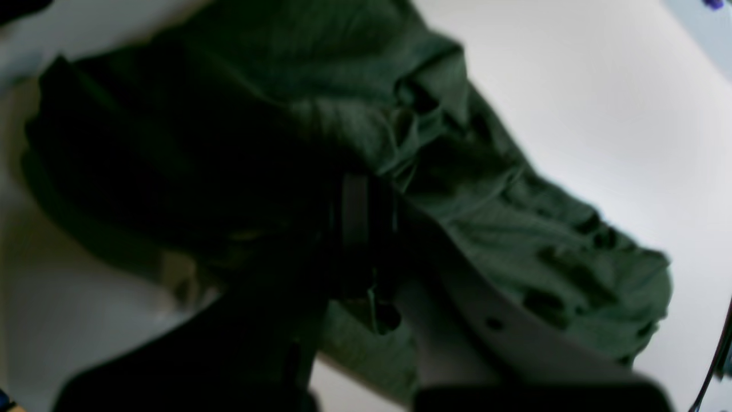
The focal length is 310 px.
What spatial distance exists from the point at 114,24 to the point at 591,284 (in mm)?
330

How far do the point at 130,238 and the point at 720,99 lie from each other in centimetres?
52.4

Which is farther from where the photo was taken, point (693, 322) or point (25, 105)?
point (693, 322)

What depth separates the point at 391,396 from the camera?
184 millimetres

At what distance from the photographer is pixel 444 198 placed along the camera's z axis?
162 millimetres

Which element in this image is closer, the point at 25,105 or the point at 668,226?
the point at 25,105

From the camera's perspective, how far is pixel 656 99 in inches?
11.22

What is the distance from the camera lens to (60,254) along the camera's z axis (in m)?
0.15

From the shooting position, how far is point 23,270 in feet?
0.48

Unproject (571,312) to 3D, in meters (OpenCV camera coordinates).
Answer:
(0.134, 0.069, 0.203)

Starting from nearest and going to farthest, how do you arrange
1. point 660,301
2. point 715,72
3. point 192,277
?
point 192,277 < point 660,301 < point 715,72

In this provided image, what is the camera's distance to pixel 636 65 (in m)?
0.28

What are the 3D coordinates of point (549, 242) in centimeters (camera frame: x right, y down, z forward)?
(12.3, 2.5, 21.1)

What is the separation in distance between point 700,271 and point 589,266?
0.576 ft

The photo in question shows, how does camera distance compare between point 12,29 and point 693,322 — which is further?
point 693,322

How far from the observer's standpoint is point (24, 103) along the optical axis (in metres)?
0.16

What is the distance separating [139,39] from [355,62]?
0.403 ft

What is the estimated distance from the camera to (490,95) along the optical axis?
23.0cm

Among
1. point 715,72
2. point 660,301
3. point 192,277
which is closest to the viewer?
point 192,277

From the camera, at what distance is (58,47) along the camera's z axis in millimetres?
164

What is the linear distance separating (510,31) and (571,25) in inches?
2.62

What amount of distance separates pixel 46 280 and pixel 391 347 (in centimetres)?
17.7

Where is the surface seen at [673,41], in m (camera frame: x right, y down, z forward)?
(0.303, -0.163, 0.303)
